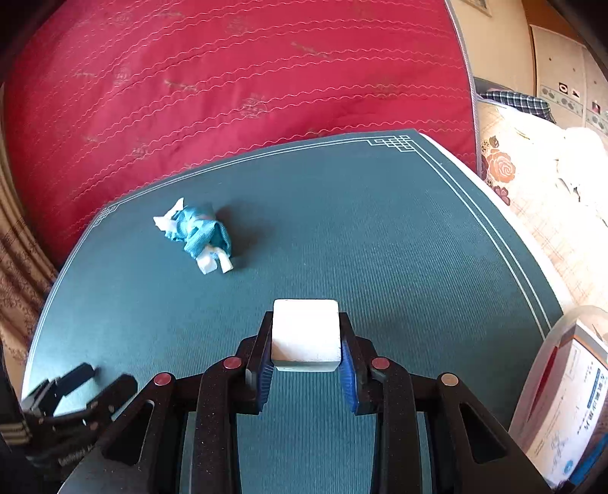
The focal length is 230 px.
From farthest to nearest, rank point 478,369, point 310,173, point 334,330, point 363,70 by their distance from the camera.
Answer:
point 363,70, point 310,173, point 478,369, point 334,330

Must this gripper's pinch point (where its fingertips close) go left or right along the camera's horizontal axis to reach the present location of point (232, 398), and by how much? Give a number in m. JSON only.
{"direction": "left", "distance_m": 0.024}

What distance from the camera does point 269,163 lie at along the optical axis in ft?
1.18

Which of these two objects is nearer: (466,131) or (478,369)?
(478,369)

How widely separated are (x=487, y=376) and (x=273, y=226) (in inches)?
9.56

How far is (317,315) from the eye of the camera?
99 mm

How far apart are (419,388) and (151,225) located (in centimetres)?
38.2

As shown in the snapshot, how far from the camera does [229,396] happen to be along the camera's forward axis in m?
0.06

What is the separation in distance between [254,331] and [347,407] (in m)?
0.09

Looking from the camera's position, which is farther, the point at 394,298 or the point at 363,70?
the point at 363,70

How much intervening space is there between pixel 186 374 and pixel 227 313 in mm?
63

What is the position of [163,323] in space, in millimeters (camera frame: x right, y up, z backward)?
(-133, -63, -187)

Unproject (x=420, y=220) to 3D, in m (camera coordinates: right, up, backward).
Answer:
(0.119, 0.038, -0.218)

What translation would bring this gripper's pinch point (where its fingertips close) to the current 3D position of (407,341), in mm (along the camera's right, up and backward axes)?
(70, -22, -15)

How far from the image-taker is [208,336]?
173 millimetres

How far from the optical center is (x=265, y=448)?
0.11 meters

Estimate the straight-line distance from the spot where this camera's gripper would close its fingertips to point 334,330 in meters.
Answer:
0.04

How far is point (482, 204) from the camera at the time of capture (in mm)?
219

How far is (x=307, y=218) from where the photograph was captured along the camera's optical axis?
24.8 cm

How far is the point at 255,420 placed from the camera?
4.92 inches

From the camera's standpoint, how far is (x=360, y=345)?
0.293 feet

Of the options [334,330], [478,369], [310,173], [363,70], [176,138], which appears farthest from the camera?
[176,138]

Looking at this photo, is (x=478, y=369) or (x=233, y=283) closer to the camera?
(x=478, y=369)

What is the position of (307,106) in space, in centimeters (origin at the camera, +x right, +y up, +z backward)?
(0.7, 34.3, -45.1)

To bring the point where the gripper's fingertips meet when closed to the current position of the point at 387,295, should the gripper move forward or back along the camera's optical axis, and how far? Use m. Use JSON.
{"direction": "forward", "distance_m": 0.043}

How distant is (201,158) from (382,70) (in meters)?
0.49

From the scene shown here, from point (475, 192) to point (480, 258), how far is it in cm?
12.0
